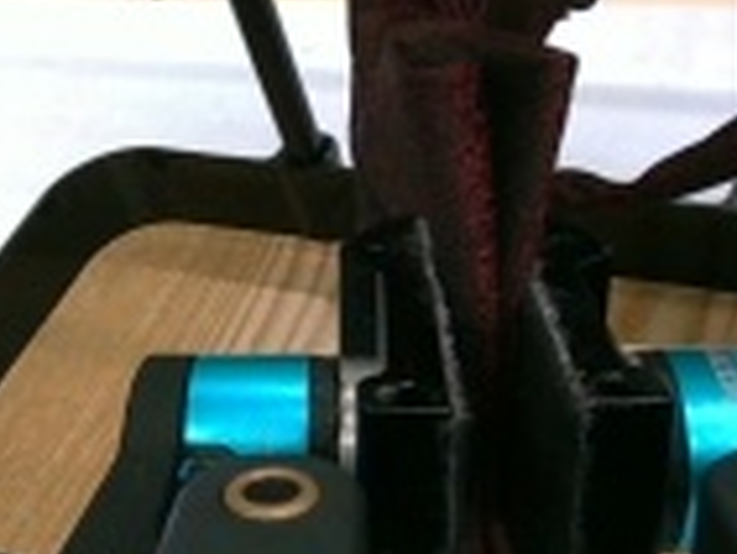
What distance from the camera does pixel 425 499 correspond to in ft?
0.28

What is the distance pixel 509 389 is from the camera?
9.8cm

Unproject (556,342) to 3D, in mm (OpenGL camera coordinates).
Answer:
(15, -5, -89)

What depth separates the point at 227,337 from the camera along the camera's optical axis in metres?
0.23

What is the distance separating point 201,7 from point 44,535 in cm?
19.2

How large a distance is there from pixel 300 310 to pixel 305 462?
152 mm

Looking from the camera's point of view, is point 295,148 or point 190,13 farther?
point 190,13

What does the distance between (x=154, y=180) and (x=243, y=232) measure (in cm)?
2.2

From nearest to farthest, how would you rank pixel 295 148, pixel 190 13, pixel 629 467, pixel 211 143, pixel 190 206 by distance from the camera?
pixel 629 467
pixel 295 148
pixel 190 206
pixel 211 143
pixel 190 13

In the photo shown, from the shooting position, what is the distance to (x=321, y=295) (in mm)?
229

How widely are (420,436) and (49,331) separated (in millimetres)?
171

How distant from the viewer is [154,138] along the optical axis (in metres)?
0.30

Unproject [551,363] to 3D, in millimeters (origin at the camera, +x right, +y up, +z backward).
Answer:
(14, -7, -89)

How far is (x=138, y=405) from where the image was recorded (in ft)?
0.29

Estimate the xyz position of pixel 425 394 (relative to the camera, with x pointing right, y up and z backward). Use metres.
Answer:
(0.004, -0.009, -0.087)

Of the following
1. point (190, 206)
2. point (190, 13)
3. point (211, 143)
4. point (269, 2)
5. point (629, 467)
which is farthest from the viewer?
point (190, 13)

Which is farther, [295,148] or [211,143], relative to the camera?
[211,143]

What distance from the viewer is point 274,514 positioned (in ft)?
0.23

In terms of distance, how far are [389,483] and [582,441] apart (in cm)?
1.4

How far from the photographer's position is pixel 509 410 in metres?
0.10

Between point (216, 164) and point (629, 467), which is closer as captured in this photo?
point (629, 467)

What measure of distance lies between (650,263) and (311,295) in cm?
6.7

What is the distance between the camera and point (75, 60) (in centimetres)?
33.8
